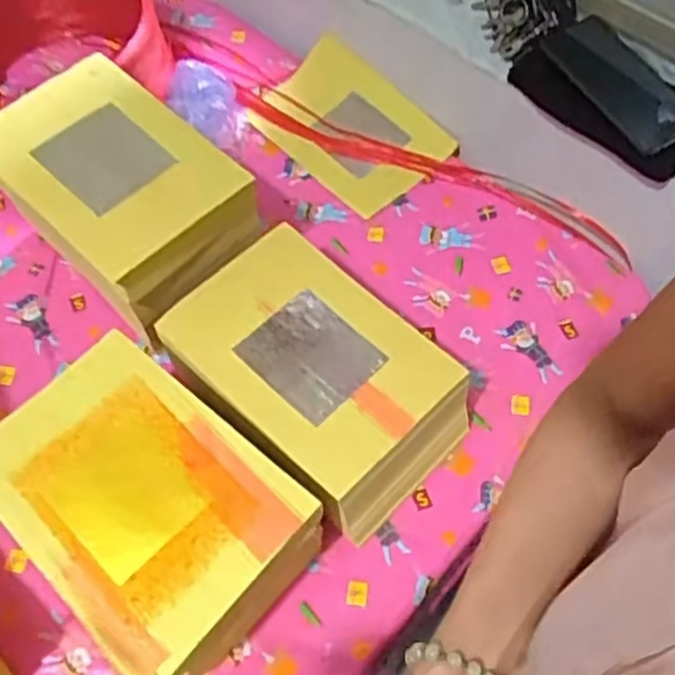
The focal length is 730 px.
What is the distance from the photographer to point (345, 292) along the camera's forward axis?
0.680m

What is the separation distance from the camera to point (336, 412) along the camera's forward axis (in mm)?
611

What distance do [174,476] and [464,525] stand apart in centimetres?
27.5

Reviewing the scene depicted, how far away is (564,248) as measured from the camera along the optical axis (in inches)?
31.78

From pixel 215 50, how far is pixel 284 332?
0.522 meters

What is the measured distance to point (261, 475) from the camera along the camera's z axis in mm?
549

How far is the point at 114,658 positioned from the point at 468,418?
1.249 ft

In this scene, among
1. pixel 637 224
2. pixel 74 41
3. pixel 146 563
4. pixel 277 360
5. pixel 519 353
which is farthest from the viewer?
pixel 74 41

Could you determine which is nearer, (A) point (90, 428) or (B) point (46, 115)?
(A) point (90, 428)

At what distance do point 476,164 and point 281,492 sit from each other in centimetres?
49.2

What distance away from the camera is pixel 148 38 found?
0.870m

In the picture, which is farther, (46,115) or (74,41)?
(74,41)

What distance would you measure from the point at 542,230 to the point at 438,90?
0.200 meters

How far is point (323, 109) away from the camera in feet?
2.962

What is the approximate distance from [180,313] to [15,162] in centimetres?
20.3

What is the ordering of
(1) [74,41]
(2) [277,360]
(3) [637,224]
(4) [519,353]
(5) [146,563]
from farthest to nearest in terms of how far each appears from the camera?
(1) [74,41] > (3) [637,224] > (4) [519,353] > (2) [277,360] > (5) [146,563]

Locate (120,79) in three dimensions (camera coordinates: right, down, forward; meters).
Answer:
(-0.208, -0.248, 0.711)

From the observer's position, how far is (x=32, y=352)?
78.0 centimetres

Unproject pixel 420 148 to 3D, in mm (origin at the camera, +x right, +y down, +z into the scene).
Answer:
(100, -225, 872)

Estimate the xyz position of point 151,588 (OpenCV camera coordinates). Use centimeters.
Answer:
(-13.1, 17.8, 51.4)

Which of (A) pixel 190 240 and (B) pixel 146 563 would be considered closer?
(B) pixel 146 563

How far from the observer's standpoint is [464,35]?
2.637 ft

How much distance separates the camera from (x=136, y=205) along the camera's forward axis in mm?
657
